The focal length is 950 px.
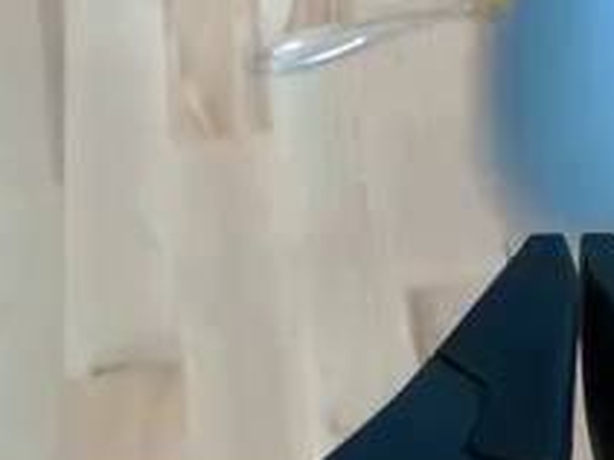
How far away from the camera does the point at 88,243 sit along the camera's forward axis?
0.41 metres

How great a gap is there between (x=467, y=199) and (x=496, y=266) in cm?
3.2

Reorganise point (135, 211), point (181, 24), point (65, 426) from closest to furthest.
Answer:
point (65, 426), point (135, 211), point (181, 24)

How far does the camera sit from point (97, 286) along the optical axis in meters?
0.40

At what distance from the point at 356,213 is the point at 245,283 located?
0.171 ft

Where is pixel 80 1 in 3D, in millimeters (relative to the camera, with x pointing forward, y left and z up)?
(452, 101, 105)

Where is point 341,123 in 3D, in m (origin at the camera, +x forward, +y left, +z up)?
(0.417, -0.016, 0.046)

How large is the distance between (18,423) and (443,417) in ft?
1.11

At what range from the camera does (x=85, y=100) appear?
43.2cm

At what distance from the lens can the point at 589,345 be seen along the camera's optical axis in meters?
0.09

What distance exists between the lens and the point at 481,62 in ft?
1.38

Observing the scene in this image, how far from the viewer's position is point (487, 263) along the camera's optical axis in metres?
0.39

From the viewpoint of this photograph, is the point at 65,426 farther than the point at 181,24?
No

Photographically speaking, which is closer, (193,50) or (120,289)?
(120,289)

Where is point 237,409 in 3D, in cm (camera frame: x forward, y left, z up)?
(37.6, 2.4, -6.6)

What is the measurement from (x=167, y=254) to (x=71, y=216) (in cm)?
4.3

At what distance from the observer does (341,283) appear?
38.9 cm

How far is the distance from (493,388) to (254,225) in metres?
0.34

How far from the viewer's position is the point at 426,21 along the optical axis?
43.3 cm

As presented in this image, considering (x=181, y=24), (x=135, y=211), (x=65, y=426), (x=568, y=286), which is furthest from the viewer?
(x=181, y=24)

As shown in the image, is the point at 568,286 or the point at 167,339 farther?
the point at 167,339

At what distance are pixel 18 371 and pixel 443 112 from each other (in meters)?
0.20

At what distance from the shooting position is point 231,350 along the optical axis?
1.260ft
